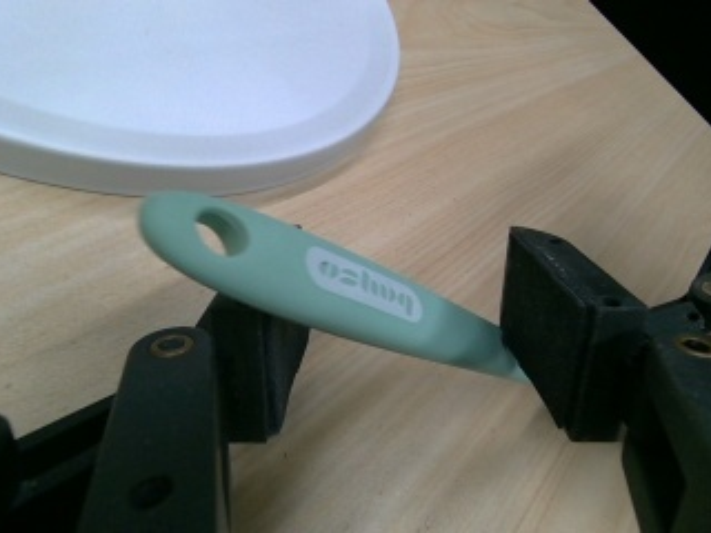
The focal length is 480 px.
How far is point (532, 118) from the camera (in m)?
0.253
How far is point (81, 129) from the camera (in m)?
0.112
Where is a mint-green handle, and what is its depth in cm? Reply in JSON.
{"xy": [347, 289], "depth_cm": 7.9}
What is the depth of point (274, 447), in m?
0.108
